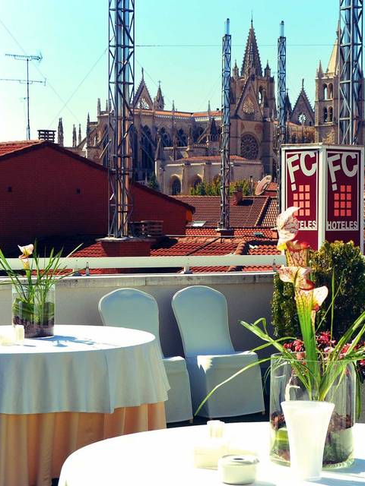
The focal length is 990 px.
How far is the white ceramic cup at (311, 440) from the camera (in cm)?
347.5
